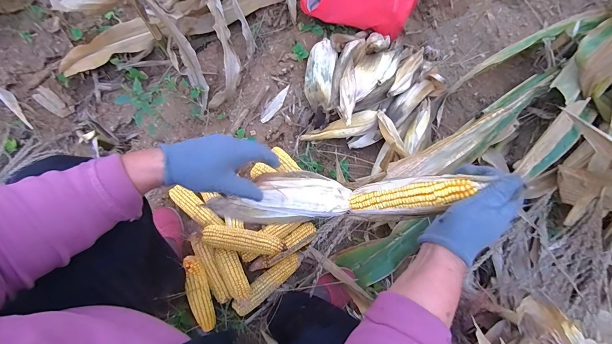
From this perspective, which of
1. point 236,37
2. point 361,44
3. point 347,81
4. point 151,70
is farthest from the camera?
point 151,70

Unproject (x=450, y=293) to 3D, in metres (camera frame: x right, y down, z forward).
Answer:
(0.152, 0.128, 0.308)

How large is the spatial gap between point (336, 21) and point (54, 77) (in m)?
0.963

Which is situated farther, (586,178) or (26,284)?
(586,178)

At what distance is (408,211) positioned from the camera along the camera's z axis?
417mm

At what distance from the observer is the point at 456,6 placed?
1.034 meters

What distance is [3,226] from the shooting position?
299 millimetres

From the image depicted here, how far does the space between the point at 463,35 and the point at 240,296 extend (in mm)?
1071

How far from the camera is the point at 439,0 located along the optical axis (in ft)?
3.334

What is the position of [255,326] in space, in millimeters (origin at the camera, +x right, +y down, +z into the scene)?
(-130, 395, 747)

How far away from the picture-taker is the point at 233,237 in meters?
0.662

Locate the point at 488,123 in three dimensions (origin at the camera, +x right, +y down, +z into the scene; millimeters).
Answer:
(420, -111, 675)

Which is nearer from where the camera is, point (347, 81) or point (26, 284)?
point (26, 284)

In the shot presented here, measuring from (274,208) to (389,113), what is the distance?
46.6 centimetres

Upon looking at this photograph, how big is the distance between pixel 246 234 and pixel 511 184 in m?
0.516

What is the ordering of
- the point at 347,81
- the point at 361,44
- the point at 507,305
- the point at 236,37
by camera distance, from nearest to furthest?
1. the point at 507,305
2. the point at 347,81
3. the point at 361,44
4. the point at 236,37

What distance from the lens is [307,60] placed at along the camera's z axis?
81.8 centimetres

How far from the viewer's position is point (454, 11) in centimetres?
102.5

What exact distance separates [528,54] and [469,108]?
243 millimetres

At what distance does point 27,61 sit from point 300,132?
964 millimetres

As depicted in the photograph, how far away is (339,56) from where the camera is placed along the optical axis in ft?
2.663

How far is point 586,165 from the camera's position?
634 mm
